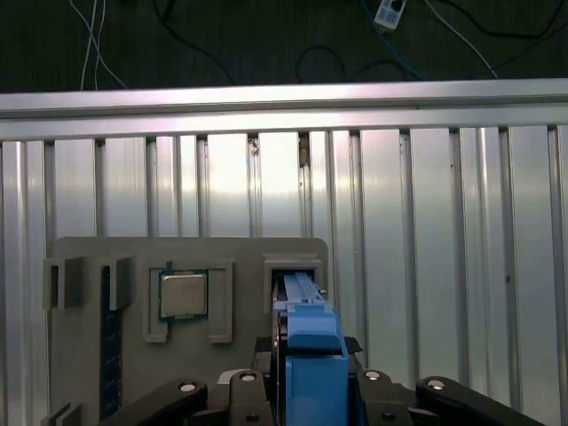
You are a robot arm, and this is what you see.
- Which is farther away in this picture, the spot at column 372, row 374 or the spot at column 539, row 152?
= spot at column 539, row 152
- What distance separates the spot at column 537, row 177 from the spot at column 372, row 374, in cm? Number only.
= 25.4
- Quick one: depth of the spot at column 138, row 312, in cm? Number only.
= 26.3
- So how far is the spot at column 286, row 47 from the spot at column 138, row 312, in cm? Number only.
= 106.4
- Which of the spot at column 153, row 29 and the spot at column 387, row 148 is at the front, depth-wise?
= spot at column 387, row 148
